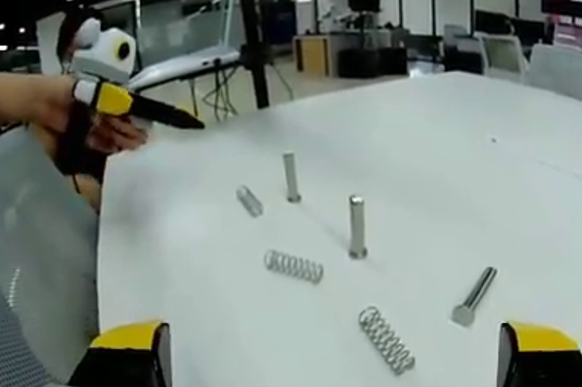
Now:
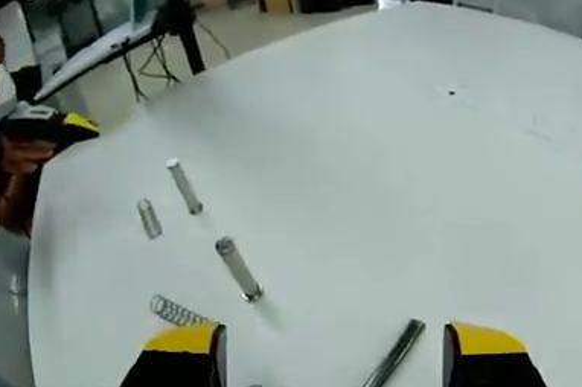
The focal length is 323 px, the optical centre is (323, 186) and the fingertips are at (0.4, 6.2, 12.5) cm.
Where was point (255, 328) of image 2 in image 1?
[361, 276]
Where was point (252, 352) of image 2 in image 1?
[362, 291]
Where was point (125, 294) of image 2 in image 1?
[235, 253]
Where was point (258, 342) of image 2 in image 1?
[365, 284]
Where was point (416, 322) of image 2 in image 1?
[491, 268]
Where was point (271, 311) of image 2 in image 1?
[373, 266]
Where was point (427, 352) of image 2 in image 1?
[499, 289]
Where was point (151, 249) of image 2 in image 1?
[255, 223]
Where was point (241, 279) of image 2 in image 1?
[357, 235]
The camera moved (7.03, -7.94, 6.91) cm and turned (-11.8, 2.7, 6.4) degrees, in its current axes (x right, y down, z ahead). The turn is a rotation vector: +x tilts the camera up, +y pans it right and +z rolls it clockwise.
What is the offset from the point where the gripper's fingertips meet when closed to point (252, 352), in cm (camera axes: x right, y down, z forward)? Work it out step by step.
Same point in image 1: (362, 291)
Lens distortion: too large to triangulate
Estimated depth ≈ 18.5 cm
Right of the camera ≈ -4.6 cm
Down from the camera ≈ 10.7 cm
Offset = (right, down, depth) − fingertips = (-4.6, 10.7, 18.5) − (0.4, 6.2, 12.5) = (-5.0, 4.5, 6.0) cm
Is that point where the fingertips would close? no
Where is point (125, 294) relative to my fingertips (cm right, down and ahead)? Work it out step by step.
Same point in image 1: (235, 253)
Lens distortion: too large to triangulate
Estimated depth ≈ 22.9 cm
Right of the camera ≈ -17.1 cm
Down from the camera ≈ 9.4 cm
Offset = (right, down, depth) − fingertips = (-17.1, 9.4, 22.9) − (0.4, 6.2, 12.5) = (-17.5, 3.2, 10.4) cm
Is that point where the fingertips would close? no
